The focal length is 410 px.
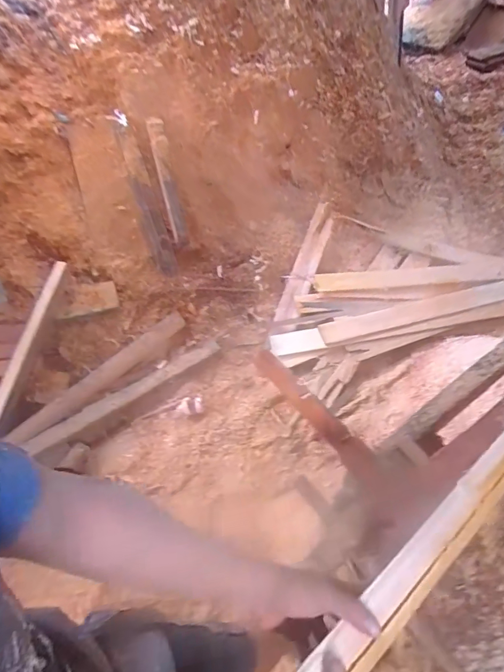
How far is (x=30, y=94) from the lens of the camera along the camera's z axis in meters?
1.753

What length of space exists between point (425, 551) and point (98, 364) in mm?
1410

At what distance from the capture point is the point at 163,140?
174.9 cm

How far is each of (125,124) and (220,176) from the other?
444 millimetres

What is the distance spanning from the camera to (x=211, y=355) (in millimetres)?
1652

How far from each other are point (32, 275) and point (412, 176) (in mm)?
1817

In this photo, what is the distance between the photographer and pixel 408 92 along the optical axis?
2.018m

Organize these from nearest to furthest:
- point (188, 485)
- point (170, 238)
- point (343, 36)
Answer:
point (188, 485)
point (170, 238)
point (343, 36)

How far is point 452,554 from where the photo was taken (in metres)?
0.474

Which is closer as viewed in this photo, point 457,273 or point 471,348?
point 471,348

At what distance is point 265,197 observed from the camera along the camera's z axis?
6.115 ft

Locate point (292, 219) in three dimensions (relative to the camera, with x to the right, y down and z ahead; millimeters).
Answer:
(185, -534, 1870)

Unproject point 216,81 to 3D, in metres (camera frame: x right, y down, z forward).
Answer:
(-0.150, -1.080, 1.740)

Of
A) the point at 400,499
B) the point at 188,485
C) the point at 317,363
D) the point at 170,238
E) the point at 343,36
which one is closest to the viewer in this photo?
the point at 400,499

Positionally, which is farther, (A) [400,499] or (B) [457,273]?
(B) [457,273]

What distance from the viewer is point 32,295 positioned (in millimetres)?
1649

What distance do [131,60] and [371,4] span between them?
1.231 metres

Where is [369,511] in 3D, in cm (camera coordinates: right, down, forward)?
(22.5, 33.6, 79.3)

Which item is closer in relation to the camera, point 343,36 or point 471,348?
point 471,348

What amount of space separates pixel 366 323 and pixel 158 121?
1.217 m

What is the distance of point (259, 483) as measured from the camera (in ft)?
4.475

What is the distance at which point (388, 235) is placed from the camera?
6.348 ft

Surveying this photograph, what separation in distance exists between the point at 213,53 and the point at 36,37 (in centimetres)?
75.5
